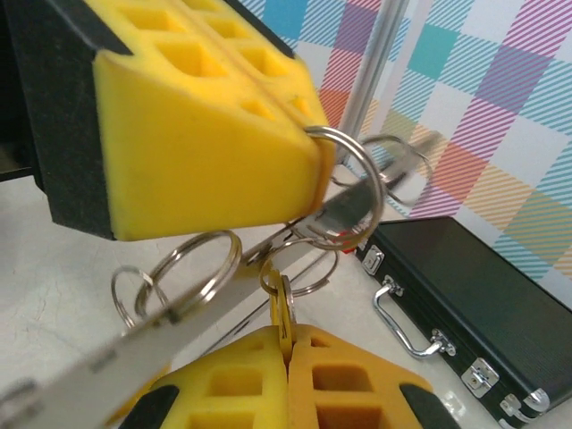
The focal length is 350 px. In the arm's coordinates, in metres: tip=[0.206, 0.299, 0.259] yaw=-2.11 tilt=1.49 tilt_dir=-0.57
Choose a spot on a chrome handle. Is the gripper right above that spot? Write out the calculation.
Chrome handle: pixel (441, 344)
Going straight down, the gripper lands at: (287, 348)
Error right in the image ≈ 0.248 m
Error up in the image ≈ 0.213 m
Image right, in the arm's axes = (cos(yaw), sin(yaw)) = (cos(-2.11), sin(-2.11)) = (-0.513, -0.858)
Image up, in the arm's axes = (-sin(yaw), cos(yaw)) = (0.858, -0.513)
Move = error right · image right + error up · image up = 0.248 · (-0.513, -0.858) + 0.213 · (0.858, -0.513) = (0.056, -0.322) m
Target = tip + move = (0.206, 0.299) + (0.056, -0.322) = (0.262, -0.023) m
Distance to move = √(0.056² + (-0.322)²) = 0.327 m
Lined up (within 0.02 m)? 0.327 ≥ 0.02, so no
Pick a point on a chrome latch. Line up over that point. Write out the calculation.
Chrome latch: pixel (479, 377)
Going straight down, the gripper lands at: (287, 348)
Error right in the image ≈ 0.272 m
Error up in the image ≈ 0.170 m (as if seen from straight overhead; perspective puts the point's pixel below the landing spot)
Image right, in the arm's axes = (cos(yaw), sin(yaw)) = (cos(-2.11), sin(-2.11)) = (-0.513, -0.858)
Image up, in the arm's axes = (-sin(yaw), cos(yaw)) = (0.858, -0.513)
Move = error right · image right + error up · image up = 0.272 · (-0.513, -0.858) + 0.170 · (0.858, -0.513) = (0.006, -0.321) m
Target = tip + move = (0.206, 0.299) + (0.006, -0.321) = (0.212, -0.022) m
Distance to move = √(0.006² + (-0.321)²) = 0.321 m
Already lined up (within 0.02 m)? 0.321 ≥ 0.02, so no
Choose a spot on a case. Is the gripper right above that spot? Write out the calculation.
Case: pixel (495, 325)
Going straight down, the gripper lands at: (287, 348)
Error right in the image ≈ 0.300 m
Error up in the image ≈ 0.219 m
Image right, in the arm's axes = (cos(yaw), sin(yaw)) = (cos(-2.11), sin(-2.11)) = (-0.513, -0.858)
Image up, in the arm's axes = (-sin(yaw), cos(yaw)) = (0.858, -0.513)
Move = error right · image right + error up · image up = 0.300 · (-0.513, -0.858) + 0.219 · (0.858, -0.513) = (0.034, -0.370) m
Target = tip + move = (0.206, 0.299) + (0.034, -0.370) = (0.240, -0.071) m
Distance to move = √(0.034² + (-0.370)²) = 0.372 m
Lined up (within 0.02 m)? 0.372 ≥ 0.02, so no
